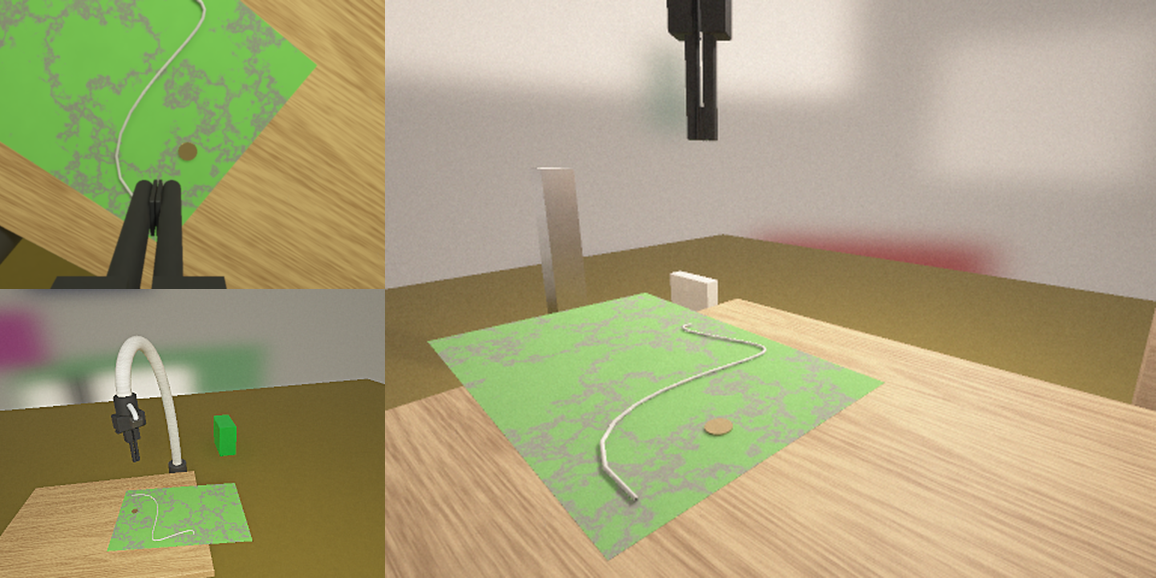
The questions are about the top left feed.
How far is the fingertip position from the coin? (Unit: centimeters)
24.7 cm
